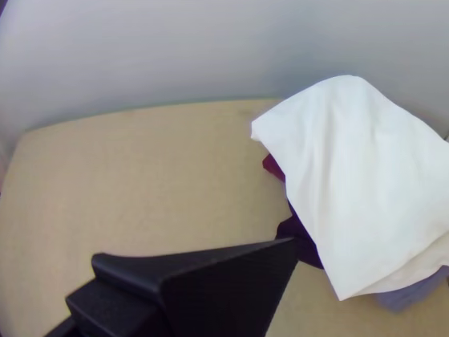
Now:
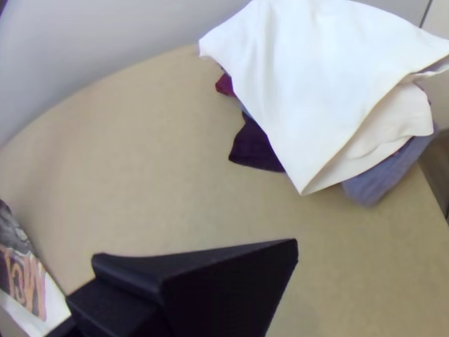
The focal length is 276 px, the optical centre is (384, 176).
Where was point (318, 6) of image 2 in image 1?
[378, 117]
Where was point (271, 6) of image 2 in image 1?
[330, 106]
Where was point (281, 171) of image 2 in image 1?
[320, 268]
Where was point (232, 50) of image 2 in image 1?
[288, 150]
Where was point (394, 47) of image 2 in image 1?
[447, 192]
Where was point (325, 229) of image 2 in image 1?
[354, 325]
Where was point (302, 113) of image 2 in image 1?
[353, 237]
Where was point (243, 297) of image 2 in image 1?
on the gripper
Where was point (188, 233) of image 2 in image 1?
hidden
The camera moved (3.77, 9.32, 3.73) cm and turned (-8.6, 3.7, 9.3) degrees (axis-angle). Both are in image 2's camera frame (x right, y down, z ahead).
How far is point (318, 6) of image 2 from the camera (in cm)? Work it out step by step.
Same point in image 1: (378, 117)
Lens distortion: too large to triangulate
Estimated depth ≈ 29.5 cm
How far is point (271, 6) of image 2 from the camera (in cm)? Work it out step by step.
Same point in image 1: (330, 106)
Lens distortion: too large to triangulate
Estimated depth ≈ 28.7 cm
